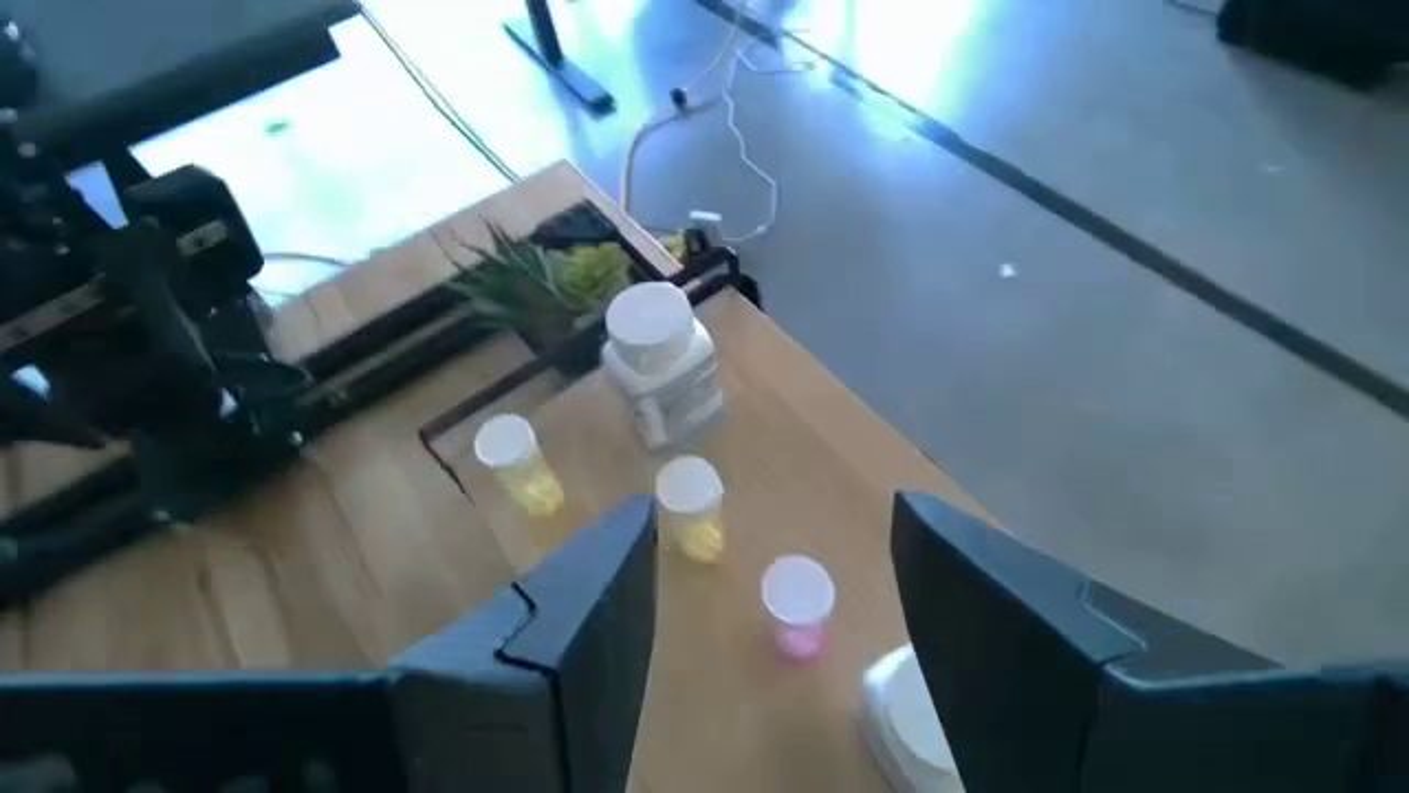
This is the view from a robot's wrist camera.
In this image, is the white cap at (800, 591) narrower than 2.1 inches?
Yes.
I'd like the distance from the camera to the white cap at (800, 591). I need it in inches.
10 inches.
